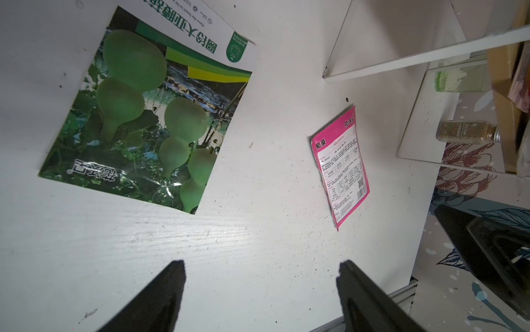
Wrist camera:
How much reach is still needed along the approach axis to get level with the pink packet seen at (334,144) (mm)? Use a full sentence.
Projected onto the approach axis, the distance from the fingertips to the pink packet seen at (334,144) comes to 212 mm.

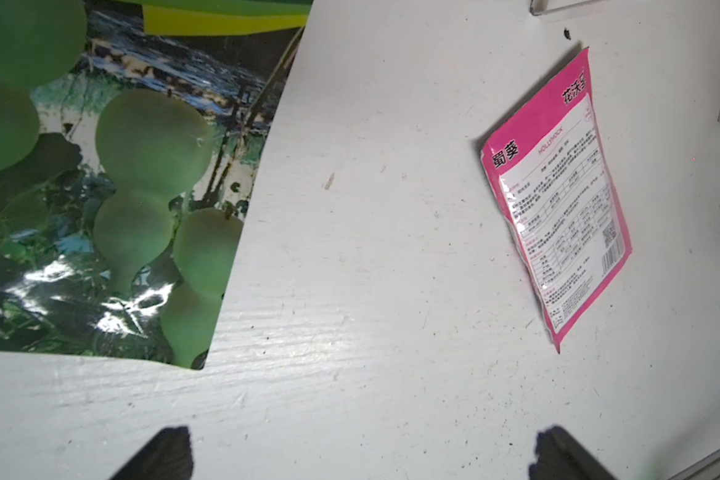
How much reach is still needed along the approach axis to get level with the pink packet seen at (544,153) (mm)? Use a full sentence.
Projected onto the approach axis, the distance from the fingertips to the pink packet seen at (544,153) comes to 190 mm.

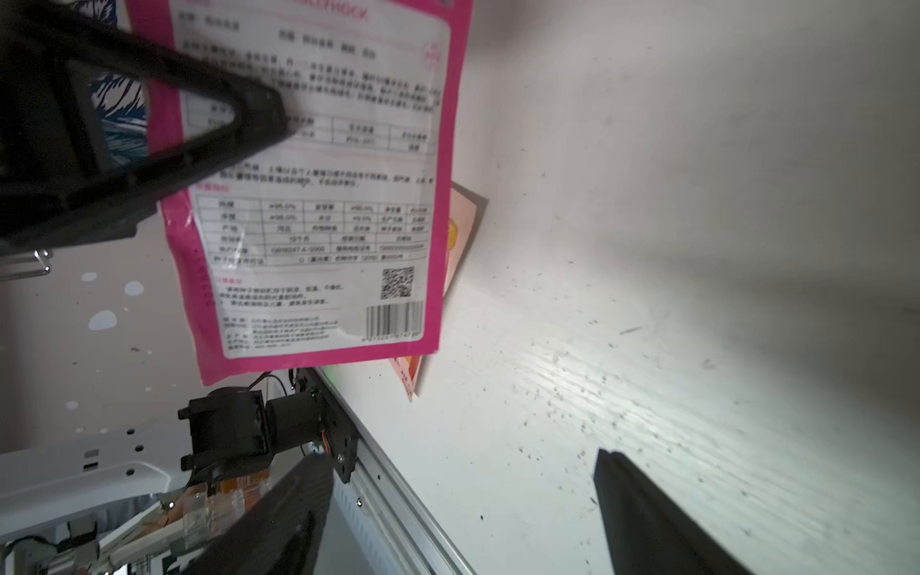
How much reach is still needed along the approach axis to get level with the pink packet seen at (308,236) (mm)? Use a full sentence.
Projected onto the approach axis, the distance from the fingertips to the pink packet seen at (308,236) comes to 54 mm.

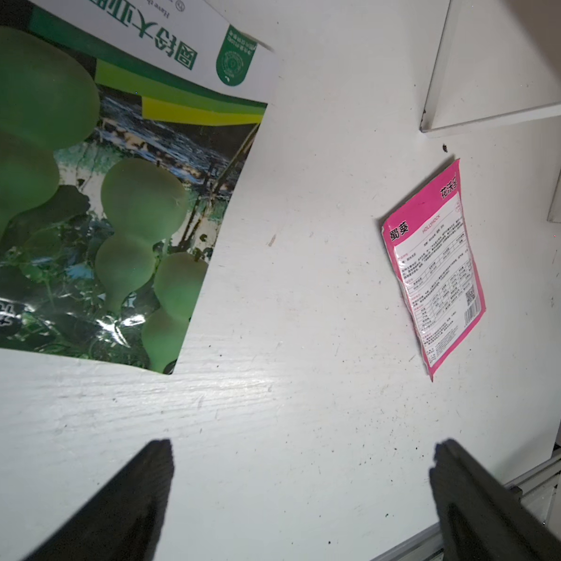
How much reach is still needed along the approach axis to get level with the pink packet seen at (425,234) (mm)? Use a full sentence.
Projected onto the approach axis, the distance from the fingertips to the pink packet seen at (425,234) comes to 203 mm.

